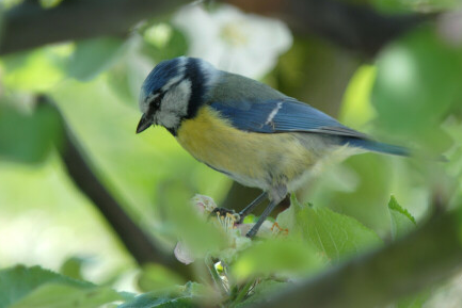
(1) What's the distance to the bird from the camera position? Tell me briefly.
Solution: About 39.0 centimetres from the camera.
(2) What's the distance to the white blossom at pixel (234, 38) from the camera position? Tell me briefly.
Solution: About 38.3 centimetres from the camera.
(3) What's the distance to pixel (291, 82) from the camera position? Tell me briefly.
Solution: About 42.7 centimetres from the camera.
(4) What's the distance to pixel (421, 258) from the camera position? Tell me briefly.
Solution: About 19.3 centimetres from the camera.
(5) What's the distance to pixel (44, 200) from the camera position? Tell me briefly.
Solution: About 49.6 centimetres from the camera.
